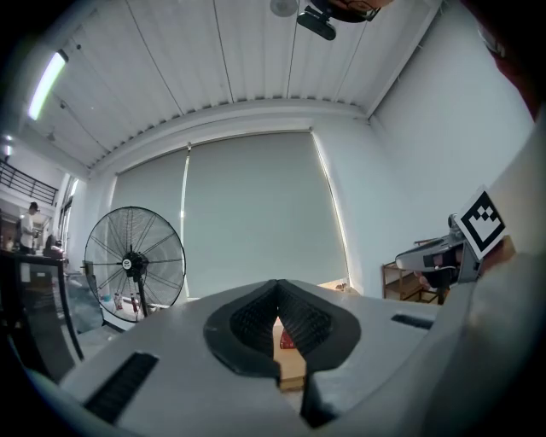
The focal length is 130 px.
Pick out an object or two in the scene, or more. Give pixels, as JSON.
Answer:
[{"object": "table", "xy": [292, 369]}]

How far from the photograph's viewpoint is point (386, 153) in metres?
1.423

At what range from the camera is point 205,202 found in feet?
4.383

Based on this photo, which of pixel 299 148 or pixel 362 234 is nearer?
pixel 362 234

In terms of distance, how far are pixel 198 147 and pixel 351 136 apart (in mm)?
2095

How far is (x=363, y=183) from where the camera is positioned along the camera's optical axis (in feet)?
4.130

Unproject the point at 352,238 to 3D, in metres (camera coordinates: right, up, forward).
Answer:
(0.779, -0.212, 1.171)

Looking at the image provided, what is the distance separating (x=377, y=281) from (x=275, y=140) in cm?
203.4

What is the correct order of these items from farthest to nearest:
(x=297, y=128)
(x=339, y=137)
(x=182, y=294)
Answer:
(x=297, y=128) > (x=339, y=137) > (x=182, y=294)

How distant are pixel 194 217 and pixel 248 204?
0.620 m

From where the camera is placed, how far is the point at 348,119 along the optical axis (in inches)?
60.46

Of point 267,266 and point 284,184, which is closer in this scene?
point 267,266

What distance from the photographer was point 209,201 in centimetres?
134.4

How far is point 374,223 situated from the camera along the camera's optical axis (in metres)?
1.154

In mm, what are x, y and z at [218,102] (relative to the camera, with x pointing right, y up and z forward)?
(-746, 1533, 1309)

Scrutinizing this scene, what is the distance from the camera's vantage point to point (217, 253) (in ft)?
4.002

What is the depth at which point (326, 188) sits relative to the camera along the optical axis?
4.733 feet

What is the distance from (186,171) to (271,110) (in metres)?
1.358
